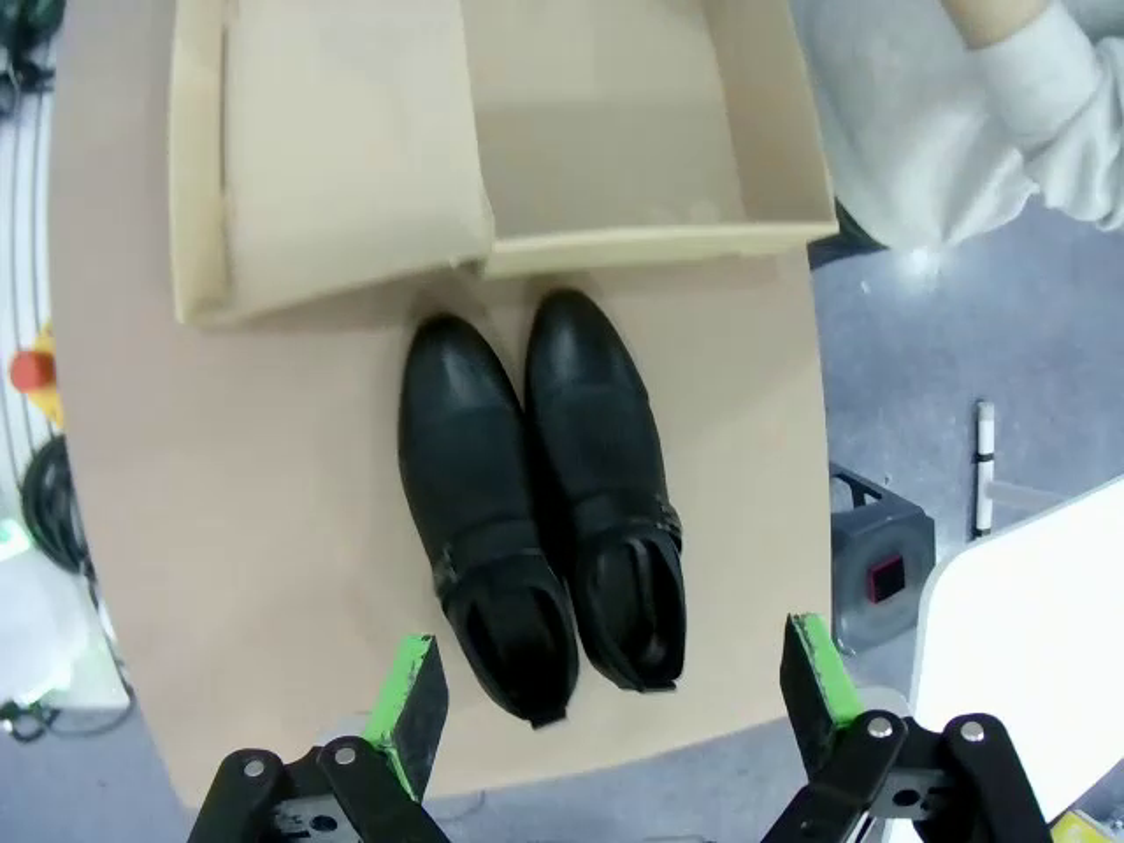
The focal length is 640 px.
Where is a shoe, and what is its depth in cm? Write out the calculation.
Location: (462, 431)
Endpoints: (432, 322), (527, 720)
Span in pixels = √((527 - 432)² + (720 - 322)²) = 409 px
Physical span ≈ 25.8 cm
Depth = focal length · physical span / span in pixels = 640 · 25.8 / 409 = 40.4 cm
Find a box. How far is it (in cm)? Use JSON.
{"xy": [360, 141], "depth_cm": 32.6}
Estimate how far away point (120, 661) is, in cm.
49.5
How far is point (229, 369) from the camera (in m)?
0.41
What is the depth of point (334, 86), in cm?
33.1
